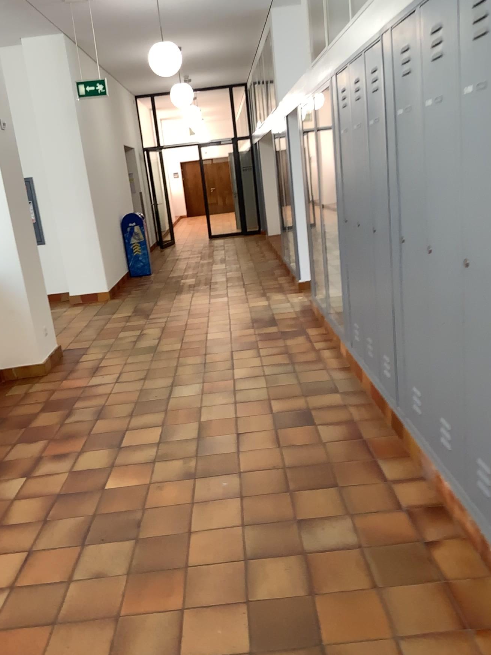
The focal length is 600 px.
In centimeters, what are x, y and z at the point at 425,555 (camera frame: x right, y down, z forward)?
(73, 92, 244)

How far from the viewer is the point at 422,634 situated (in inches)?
80.8

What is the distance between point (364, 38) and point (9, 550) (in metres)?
3.19

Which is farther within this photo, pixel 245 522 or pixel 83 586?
pixel 245 522

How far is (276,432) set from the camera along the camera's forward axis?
12.2ft

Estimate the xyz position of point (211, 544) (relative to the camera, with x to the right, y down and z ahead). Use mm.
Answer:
(-148, 961, 2657)

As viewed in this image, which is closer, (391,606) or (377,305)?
(391,606)

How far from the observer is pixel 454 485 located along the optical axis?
8.78 feet

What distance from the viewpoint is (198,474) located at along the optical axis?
3299 millimetres

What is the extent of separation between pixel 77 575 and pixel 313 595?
3.31 feet

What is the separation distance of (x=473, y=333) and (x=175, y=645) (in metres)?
1.56

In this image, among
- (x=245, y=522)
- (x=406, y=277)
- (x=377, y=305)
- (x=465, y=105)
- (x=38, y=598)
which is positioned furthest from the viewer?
(x=377, y=305)

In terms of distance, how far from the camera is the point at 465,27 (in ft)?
6.68

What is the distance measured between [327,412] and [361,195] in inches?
55.3

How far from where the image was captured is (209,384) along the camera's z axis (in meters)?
4.64

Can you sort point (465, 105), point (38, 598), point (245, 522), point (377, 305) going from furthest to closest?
point (377, 305) > point (245, 522) > point (38, 598) > point (465, 105)

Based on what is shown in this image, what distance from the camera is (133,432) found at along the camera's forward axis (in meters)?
3.94

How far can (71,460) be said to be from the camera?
3629mm

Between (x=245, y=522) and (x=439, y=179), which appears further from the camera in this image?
(x=245, y=522)

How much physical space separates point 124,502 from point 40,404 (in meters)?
1.83

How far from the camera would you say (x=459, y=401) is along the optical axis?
2490 mm

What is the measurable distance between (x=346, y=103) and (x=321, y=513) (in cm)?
260

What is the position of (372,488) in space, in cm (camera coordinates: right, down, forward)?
(63, 80, 299)
